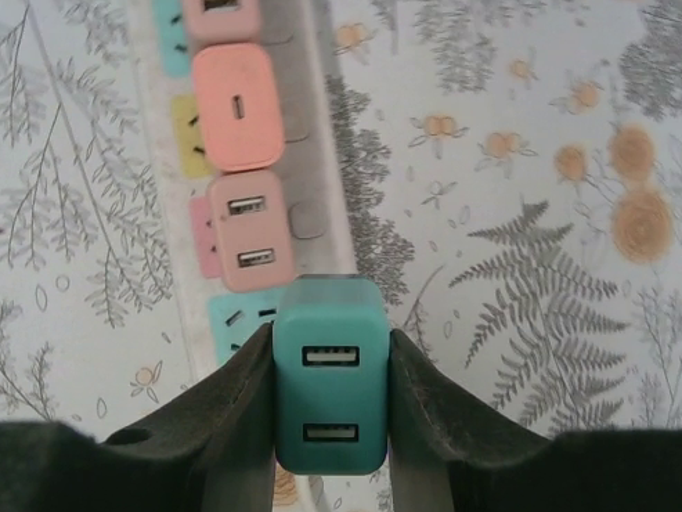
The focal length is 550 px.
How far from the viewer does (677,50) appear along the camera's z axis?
0.311 metres

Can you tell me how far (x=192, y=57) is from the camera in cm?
18.9

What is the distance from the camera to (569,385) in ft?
0.975

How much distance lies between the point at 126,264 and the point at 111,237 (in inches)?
0.56

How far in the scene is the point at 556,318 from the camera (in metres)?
0.295

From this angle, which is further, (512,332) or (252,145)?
(512,332)

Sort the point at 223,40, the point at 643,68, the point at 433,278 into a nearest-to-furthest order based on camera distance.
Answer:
1. the point at 223,40
2. the point at 433,278
3. the point at 643,68

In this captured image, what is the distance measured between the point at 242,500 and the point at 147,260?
19.3 centimetres

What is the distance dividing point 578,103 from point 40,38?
0.269 meters

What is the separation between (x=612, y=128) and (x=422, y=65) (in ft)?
0.376

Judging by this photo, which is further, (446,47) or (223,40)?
(446,47)

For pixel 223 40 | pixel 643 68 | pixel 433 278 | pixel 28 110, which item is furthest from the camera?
pixel 643 68

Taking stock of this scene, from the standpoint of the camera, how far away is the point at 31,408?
0.239 meters

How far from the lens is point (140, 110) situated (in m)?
0.249

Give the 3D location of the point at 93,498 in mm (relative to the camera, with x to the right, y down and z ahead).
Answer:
(-18, 17, 38)

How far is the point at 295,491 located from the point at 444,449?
8.70 inches

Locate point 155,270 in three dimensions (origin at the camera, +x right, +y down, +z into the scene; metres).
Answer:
(-0.085, 0.007, 0.250)

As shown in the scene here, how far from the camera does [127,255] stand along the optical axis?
0.814 ft

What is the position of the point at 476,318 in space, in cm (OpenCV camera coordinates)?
(7.1, 3.3, 28.5)

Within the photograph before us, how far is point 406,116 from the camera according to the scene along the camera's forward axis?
0.276 meters

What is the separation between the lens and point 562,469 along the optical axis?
35mm

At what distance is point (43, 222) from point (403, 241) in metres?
0.168

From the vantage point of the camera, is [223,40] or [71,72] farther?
[71,72]
